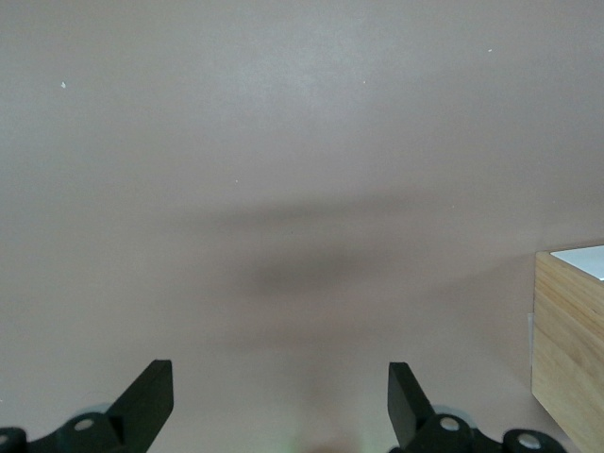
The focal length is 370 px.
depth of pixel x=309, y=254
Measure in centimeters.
Approximately 54.5 centimeters.
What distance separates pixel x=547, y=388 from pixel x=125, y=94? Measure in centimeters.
About 74.6 centimeters.
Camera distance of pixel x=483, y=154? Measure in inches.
It's roughly 19.9 inches from the lens.
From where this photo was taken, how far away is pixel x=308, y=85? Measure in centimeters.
Somewhere near 48.2 centimeters.
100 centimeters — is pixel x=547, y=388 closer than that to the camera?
Yes.
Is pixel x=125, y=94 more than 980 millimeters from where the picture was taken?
No.
